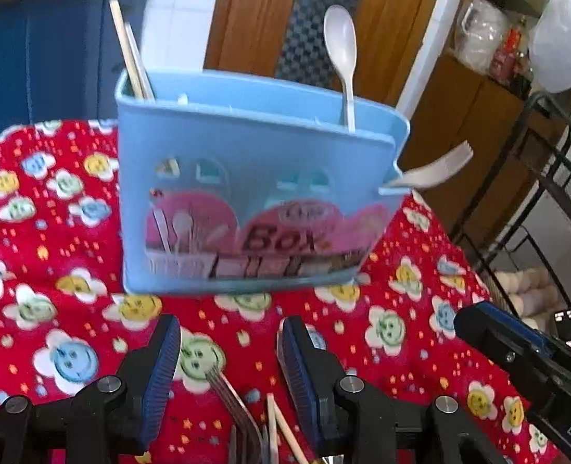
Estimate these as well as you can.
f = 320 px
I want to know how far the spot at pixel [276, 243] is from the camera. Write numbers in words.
nineteen centimetres
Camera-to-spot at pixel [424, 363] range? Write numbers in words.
twenty-three centimetres
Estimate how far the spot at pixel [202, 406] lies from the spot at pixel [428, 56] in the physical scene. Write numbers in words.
one hundred fifty-one centimetres
